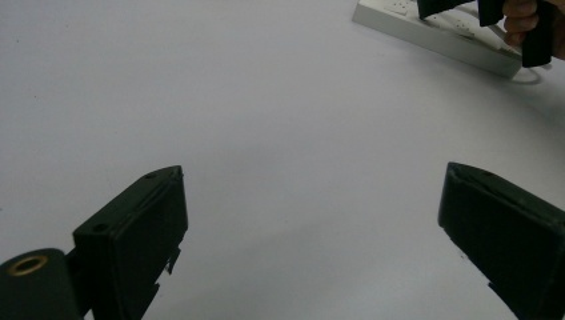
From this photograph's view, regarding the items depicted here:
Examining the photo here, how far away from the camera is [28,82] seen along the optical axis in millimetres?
219

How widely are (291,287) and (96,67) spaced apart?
0.24m

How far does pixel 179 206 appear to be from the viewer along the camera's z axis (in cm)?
8.6

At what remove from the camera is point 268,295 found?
14.4 cm

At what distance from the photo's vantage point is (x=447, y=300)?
0.16 m

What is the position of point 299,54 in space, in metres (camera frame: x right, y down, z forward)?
(0.018, -0.115, 0.313)

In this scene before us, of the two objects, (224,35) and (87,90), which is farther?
(224,35)

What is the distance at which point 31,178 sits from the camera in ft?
0.55

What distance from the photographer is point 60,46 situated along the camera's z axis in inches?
10.09

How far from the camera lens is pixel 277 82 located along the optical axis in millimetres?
271

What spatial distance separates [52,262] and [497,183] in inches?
4.14

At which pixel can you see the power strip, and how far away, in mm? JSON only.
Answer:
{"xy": [432, 31], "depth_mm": 360}

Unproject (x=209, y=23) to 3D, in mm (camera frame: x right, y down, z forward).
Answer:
(-83, -156, 328)

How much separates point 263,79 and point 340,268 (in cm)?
18.2

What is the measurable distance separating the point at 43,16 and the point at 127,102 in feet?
0.54

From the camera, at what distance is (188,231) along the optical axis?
0.520ft

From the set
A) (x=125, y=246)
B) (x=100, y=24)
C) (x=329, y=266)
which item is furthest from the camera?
(x=100, y=24)

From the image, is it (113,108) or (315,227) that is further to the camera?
(113,108)
